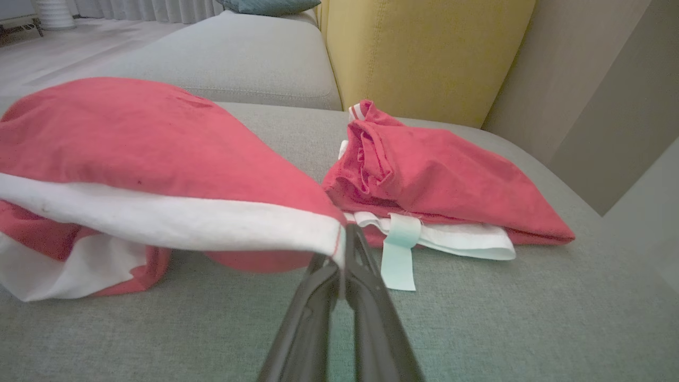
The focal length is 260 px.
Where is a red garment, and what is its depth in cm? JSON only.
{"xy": [411, 171], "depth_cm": 20.2}
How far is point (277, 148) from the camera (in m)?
0.279
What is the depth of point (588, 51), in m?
0.381
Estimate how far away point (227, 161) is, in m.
0.121
